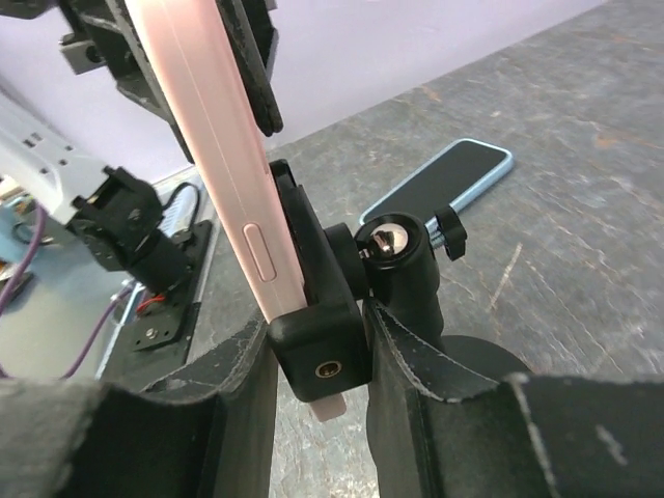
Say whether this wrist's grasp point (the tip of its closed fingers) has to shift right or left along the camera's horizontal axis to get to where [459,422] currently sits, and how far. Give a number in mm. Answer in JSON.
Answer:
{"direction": "right", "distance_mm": 17}

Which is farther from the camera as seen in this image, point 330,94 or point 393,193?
point 330,94

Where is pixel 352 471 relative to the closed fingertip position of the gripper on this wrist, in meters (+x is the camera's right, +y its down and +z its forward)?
(0.017, 0.126, 0.118)

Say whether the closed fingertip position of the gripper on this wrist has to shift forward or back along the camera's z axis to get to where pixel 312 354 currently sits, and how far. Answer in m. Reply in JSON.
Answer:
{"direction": "back", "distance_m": 0.043}

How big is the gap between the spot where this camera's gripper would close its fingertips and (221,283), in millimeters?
347

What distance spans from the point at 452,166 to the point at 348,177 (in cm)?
13.8

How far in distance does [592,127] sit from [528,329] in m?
0.23

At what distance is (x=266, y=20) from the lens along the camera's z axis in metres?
0.15

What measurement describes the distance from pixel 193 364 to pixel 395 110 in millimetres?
538

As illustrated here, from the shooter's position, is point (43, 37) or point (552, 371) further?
point (43, 37)

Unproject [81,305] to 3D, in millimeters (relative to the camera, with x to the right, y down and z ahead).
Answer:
(-363, 81, 587)

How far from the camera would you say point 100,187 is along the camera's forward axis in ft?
1.33

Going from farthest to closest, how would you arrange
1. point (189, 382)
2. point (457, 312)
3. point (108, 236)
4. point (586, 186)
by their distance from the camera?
1. point (108, 236)
2. point (586, 186)
3. point (457, 312)
4. point (189, 382)

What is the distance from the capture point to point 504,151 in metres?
0.39

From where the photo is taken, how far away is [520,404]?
0.04 meters

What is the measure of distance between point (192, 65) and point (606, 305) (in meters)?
0.29

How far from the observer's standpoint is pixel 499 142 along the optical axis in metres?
0.42

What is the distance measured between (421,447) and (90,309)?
0.62m

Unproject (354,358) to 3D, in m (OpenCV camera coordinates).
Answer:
(0.007, 0.030, 0.111)

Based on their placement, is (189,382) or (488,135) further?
(488,135)

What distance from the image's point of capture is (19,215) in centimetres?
73.7

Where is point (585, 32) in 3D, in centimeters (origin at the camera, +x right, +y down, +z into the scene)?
(31.1, -26.4, 48.9)

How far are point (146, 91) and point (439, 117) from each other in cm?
43.8

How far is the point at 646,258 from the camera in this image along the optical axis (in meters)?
0.28

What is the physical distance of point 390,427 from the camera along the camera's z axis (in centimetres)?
9.3

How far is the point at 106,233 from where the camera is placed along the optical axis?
40.7cm

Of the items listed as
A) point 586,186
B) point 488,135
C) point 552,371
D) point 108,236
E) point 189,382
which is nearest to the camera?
point 189,382
